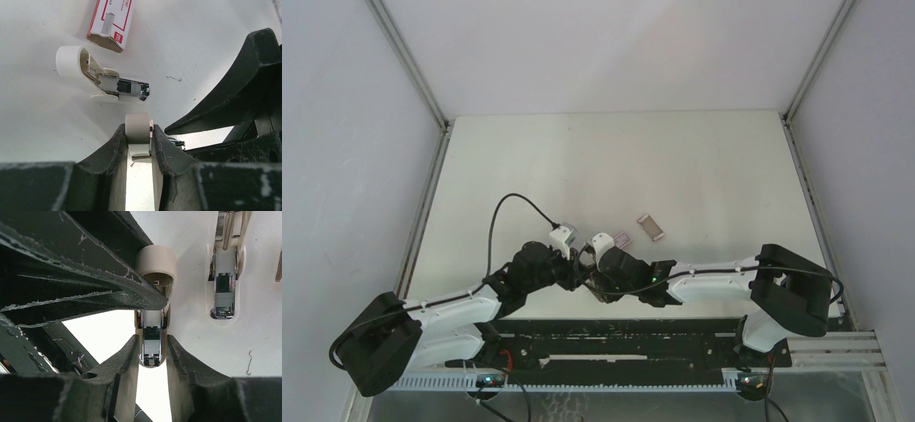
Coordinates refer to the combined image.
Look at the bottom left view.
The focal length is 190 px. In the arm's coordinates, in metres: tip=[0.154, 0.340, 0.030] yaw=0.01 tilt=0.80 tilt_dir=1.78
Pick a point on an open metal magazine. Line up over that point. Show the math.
Open metal magazine: pixel (152, 343)
Going straight down, the gripper lands at: (152, 338)
Offset right in the picture ≈ 0.001 m
Offset up in the picture ≈ -0.002 m
Picture right, in the arm's axes = (cos(yaw), sin(yaw)) = (cos(0.01), sin(0.01)) = (1.000, 0.010)
Picture up, in the arm's axes = (-sin(yaw), cos(yaw)) = (-0.010, 1.000)
Move = offset right · picture right + offset up · picture up = 0.001 · (1.000, 0.010) + (-0.002) · (-0.010, 1.000) = (0.001, -0.002) m
Goal = tip + move = (0.154, 0.340) + (0.001, -0.002) = (0.155, 0.338) m
Distance to move = √(0.001² + (-0.002)²) = 0.002 m
Lined up before moving (within 0.02 m)? 0.002 < 0.02, so yes
